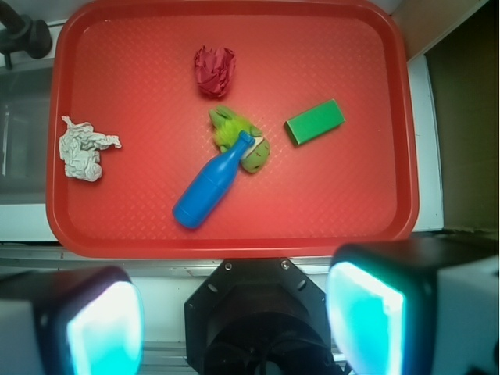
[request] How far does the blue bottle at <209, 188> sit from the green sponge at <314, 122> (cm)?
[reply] 13 centimeters
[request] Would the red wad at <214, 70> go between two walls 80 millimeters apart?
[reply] yes
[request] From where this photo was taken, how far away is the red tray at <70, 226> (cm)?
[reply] 27 centimeters
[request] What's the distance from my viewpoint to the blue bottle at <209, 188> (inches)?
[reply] 10 inches
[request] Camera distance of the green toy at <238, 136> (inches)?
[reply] 10 inches
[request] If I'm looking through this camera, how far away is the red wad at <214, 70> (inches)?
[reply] 10 inches
